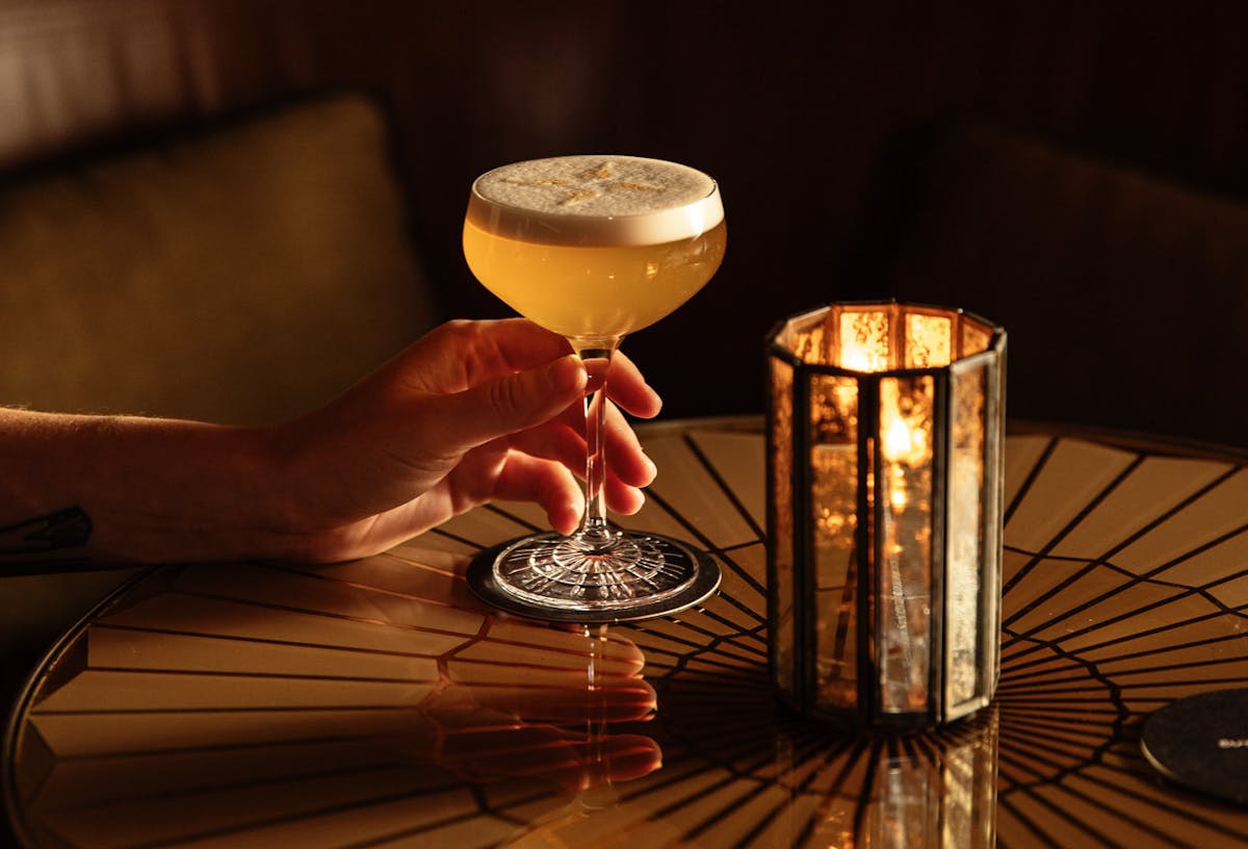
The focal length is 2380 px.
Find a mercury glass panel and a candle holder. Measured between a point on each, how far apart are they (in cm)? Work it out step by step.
Mercury glass panel: pixel (965, 538), depth: about 77.4 cm
Candle holder: pixel (884, 511), depth: about 76.4 cm
Offset across the image: about 2.9 cm
Depth offset = 77.4 - 76.4 = 1.0 cm
Straight-line distance = sqrt(offset across the image^2 + depth offset^2) = sqrt(2.9^2 + 1.0^2) = 3.1 cm
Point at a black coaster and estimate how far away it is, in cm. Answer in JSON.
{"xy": [593, 616], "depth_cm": 87.8}
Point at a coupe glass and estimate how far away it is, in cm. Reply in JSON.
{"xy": [594, 299], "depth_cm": 91.1}
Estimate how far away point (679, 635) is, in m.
0.863
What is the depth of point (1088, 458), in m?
1.004
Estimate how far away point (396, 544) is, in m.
0.951
